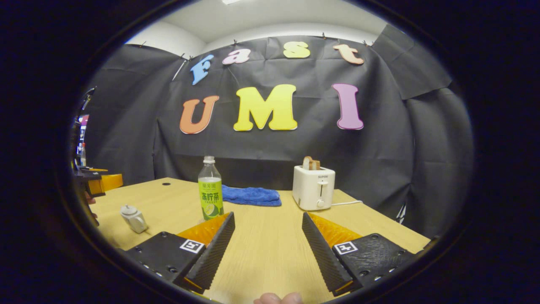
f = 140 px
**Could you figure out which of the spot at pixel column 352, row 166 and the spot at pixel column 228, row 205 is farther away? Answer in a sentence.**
The spot at pixel column 352, row 166 is the more distant one.

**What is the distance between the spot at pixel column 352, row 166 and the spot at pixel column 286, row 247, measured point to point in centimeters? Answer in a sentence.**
The distance is about 61.1 cm.

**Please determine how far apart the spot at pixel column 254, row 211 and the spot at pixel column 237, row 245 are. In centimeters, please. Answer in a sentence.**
It's about 20.3 cm.

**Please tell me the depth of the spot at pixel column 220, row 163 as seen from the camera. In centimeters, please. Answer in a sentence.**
I'd say 79.2 cm.

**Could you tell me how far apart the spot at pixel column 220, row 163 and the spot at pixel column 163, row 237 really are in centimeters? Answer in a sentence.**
It's about 76.1 cm.

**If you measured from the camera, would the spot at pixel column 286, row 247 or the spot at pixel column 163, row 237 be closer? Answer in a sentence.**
Pretty sure it's the spot at pixel column 163, row 237.

